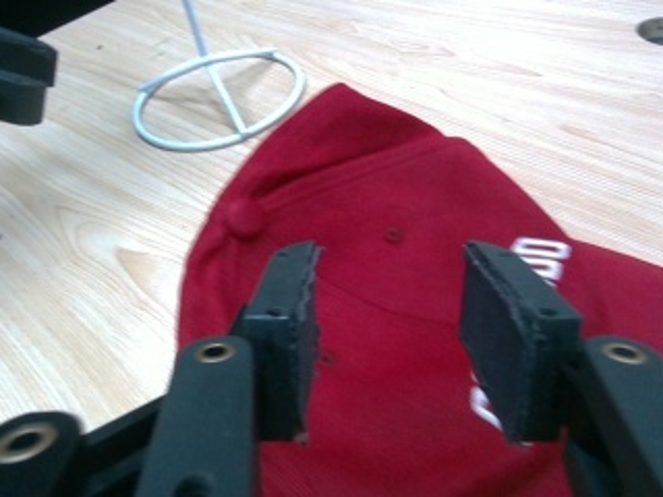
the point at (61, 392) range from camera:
212 millimetres
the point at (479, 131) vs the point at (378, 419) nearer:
the point at (378, 419)
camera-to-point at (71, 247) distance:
275 millimetres
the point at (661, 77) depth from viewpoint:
303 millimetres
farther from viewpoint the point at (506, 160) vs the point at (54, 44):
the point at (54, 44)
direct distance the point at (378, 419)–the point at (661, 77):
313 millimetres
